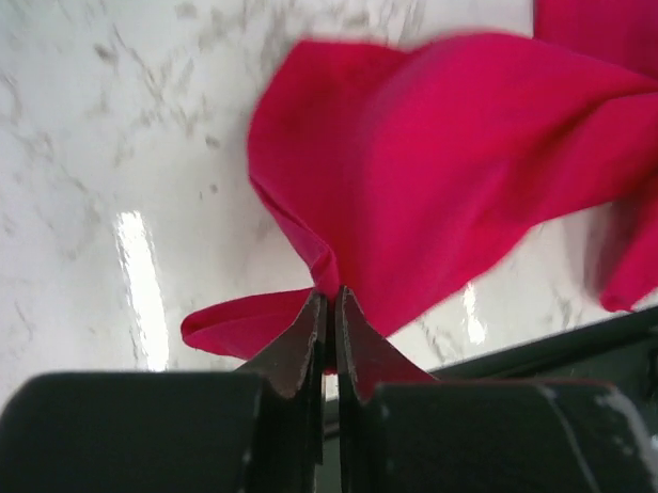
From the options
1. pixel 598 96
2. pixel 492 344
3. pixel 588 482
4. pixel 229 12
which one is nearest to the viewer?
pixel 588 482

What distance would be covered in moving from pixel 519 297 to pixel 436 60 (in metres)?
0.229

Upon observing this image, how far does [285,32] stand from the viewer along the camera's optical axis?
313mm

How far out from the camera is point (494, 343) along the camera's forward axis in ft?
1.275

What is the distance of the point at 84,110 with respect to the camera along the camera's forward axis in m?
0.280

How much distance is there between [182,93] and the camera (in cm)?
29.6

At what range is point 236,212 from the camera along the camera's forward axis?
0.313m

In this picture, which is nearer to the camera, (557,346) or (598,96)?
(598,96)

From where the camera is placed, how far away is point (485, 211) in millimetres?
346

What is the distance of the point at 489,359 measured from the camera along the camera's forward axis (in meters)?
0.391

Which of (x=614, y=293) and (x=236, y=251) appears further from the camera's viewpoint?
(x=614, y=293)

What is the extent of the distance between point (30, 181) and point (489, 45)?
337 millimetres

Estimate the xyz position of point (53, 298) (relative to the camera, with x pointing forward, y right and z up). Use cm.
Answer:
(28.4, -18.6, -3.5)

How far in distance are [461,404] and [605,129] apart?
388 mm

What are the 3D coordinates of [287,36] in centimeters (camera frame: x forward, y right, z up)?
(31.3, -3.1, 15.8)

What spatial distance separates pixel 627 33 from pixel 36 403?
19.03 inches

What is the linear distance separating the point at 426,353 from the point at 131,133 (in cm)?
29.3

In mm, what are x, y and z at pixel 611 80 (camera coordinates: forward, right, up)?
(327, 226, 133)

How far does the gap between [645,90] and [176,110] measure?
0.374 m

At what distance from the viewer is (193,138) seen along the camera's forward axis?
30.1cm

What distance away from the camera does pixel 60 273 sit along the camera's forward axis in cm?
28.4

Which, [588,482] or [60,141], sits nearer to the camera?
[588,482]

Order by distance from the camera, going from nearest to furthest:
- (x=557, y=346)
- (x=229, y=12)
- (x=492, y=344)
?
(x=229, y=12), (x=492, y=344), (x=557, y=346)
